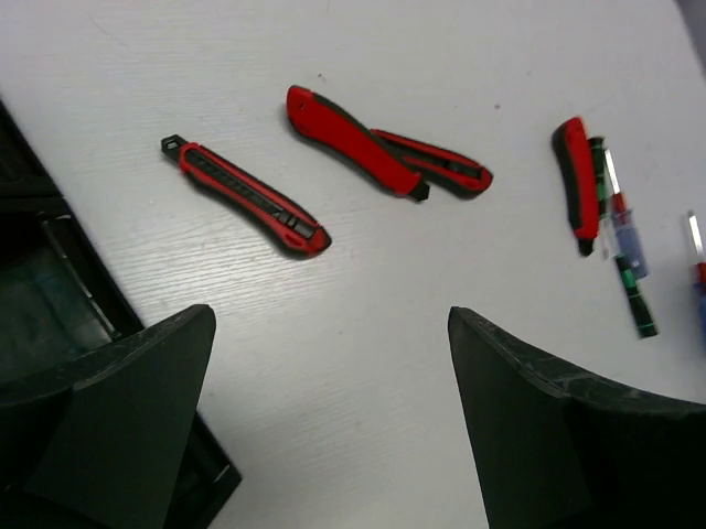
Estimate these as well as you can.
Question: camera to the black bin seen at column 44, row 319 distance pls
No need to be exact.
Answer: About 0.31 metres

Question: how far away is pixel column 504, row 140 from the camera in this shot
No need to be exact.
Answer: About 0.48 metres

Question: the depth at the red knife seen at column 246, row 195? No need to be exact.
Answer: About 0.36 metres

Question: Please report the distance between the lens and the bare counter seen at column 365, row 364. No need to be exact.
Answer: About 0.38 metres

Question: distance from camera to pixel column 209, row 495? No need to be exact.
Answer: About 0.29 metres

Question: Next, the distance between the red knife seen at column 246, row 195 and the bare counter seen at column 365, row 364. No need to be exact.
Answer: About 0.18 metres

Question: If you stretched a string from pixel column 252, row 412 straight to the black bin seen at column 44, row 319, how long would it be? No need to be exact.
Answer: About 0.17 metres

